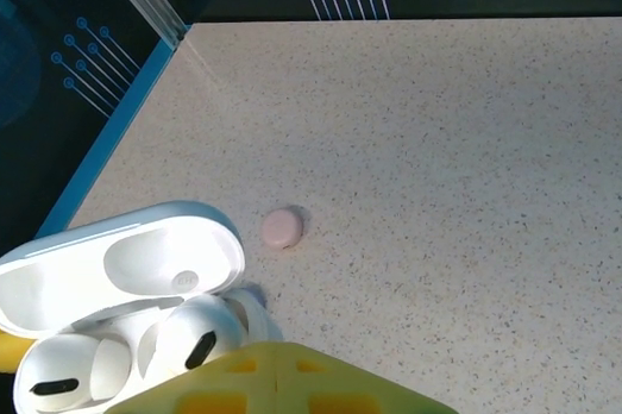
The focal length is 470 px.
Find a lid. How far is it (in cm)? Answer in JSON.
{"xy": [174, 248], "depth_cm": 9.5}
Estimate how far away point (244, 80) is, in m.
0.71
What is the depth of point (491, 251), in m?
0.43
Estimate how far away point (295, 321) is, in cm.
48.5
